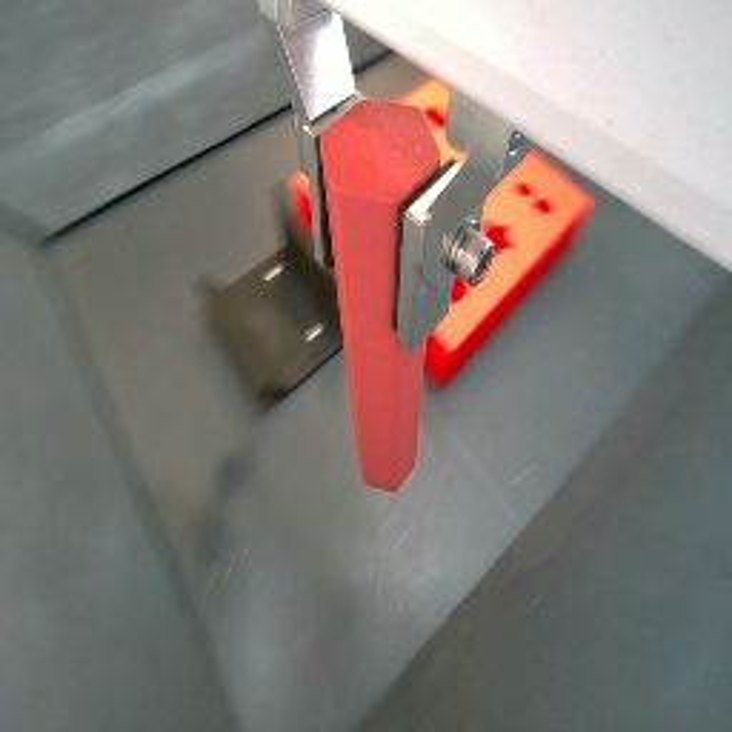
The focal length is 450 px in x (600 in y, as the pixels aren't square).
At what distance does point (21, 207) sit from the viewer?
0.49 m

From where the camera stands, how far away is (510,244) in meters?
0.45

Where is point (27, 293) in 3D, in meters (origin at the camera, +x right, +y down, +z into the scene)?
(-0.327, -0.054, 0.436)

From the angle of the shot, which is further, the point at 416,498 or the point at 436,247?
the point at 416,498

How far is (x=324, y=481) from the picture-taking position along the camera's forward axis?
39.5 centimetres

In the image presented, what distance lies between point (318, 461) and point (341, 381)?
0.219ft

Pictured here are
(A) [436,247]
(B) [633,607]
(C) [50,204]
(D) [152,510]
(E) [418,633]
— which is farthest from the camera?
(C) [50,204]

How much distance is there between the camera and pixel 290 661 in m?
0.34

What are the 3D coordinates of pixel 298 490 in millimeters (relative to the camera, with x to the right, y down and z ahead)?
(-52, 82, 391)

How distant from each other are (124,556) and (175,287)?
0.23 meters

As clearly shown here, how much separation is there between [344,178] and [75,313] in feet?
1.49

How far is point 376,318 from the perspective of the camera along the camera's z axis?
5.52 inches

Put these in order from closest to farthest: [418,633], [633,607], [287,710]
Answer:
[633,607]
[287,710]
[418,633]

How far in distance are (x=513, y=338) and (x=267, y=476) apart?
26.8 cm

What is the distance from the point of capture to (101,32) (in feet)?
1.69

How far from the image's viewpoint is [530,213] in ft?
1.53

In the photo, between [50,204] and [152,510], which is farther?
[50,204]

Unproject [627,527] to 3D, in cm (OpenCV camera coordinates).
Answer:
(19.6, 8.8, 32.1)

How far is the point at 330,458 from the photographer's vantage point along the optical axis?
0.40 metres

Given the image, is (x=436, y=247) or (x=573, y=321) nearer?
(x=436, y=247)

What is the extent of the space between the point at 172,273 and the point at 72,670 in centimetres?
30.9

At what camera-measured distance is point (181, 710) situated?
11.58 inches

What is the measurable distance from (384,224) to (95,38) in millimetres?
564
